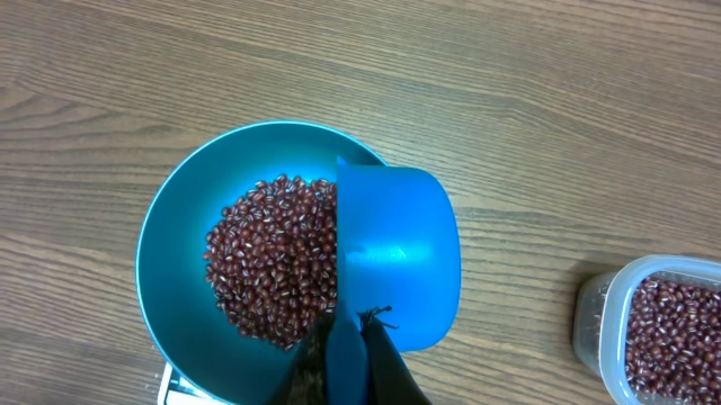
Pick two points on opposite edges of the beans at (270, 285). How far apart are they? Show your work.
Physical size ≈ 11.5 cm
Opposite edges: (270, 181), (270, 342)
Size in pixels = 342 - 181 = 161 px
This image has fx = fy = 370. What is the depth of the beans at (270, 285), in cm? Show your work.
Distance from the camera = focal length × physical size / size in pixels = 370 × 11.5 / 161 = 26.4 cm
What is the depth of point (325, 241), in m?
0.258
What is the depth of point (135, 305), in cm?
29.8
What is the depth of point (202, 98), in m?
0.323
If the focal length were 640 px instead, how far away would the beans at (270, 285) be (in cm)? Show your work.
Distance from the camera = focal length × physical size / size in pixels = 640 × 11.5 / 161 = 45.7 cm
